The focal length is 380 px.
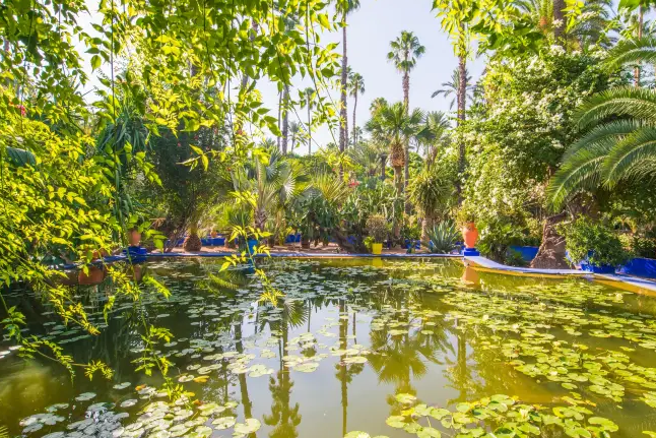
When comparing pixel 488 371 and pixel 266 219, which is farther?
pixel 266 219

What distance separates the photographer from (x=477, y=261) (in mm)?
11365

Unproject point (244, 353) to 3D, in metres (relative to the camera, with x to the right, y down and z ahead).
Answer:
(-0.91, 1.50, 4.33)

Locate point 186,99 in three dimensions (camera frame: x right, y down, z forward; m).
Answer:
(-0.57, -0.49, 1.59)

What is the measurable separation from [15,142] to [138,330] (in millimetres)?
3941

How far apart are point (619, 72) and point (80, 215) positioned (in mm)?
12175

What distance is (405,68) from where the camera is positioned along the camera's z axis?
30.3m

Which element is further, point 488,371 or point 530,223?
point 530,223

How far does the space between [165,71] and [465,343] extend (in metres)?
4.20

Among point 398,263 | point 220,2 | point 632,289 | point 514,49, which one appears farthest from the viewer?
point 398,263

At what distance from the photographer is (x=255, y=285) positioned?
8446 millimetres

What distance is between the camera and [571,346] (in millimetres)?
4077

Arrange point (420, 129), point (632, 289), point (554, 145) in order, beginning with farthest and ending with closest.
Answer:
1. point (420, 129)
2. point (554, 145)
3. point (632, 289)

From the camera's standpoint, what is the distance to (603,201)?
9.47 meters

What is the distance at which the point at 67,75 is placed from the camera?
1.66 m

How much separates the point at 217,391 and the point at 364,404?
131cm

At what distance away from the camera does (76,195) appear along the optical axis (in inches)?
71.2

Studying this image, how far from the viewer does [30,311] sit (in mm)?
6357

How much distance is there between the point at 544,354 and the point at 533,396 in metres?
1.00

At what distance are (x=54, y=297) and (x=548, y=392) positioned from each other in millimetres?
3712

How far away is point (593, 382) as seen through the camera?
3142 millimetres

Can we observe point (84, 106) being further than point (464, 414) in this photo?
No

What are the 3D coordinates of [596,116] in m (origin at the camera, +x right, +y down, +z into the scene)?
(6.13, -2.33, 7.97)
